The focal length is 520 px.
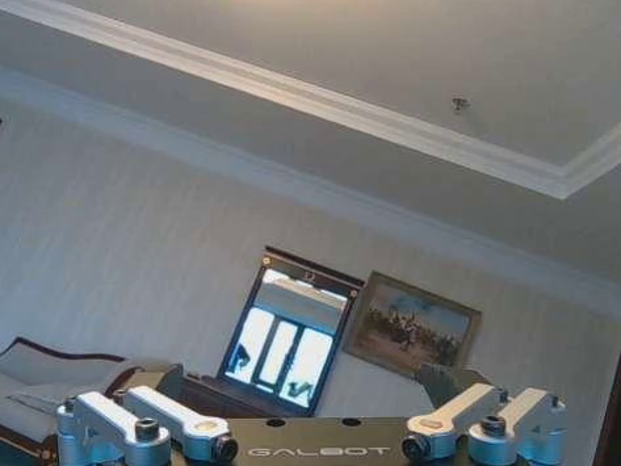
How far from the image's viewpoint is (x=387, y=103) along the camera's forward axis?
2.913 m

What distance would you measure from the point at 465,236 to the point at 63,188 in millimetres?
3018

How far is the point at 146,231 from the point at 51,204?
763mm

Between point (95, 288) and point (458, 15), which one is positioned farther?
point (95, 288)

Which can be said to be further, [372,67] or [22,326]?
[22,326]

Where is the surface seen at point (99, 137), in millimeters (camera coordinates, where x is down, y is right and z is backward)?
(-739, -1632, -3915)

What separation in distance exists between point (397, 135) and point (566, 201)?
3.281ft

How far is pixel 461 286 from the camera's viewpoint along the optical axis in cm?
378.2

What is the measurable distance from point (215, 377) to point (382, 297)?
4.310 feet

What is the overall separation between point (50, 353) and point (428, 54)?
2996 millimetres

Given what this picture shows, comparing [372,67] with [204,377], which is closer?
[372,67]

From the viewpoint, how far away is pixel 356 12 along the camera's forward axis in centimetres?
233.4

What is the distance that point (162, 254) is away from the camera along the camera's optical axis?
12.196 feet

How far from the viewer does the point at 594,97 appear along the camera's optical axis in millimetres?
2328

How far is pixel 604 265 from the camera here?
3.570 metres

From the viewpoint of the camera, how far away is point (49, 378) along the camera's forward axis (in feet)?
10.829

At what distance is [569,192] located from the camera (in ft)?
9.403

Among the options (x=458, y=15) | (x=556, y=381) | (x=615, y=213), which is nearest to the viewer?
(x=458, y=15)

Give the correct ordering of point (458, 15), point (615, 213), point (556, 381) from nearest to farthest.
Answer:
point (458, 15)
point (615, 213)
point (556, 381)

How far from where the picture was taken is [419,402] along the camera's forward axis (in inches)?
139.50

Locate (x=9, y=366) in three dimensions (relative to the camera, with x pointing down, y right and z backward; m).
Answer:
(0.915, -2.055, -3.351)

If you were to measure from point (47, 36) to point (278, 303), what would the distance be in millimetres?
2330

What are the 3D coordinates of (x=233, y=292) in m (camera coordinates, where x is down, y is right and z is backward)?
(0.427, -0.560, -3.677)
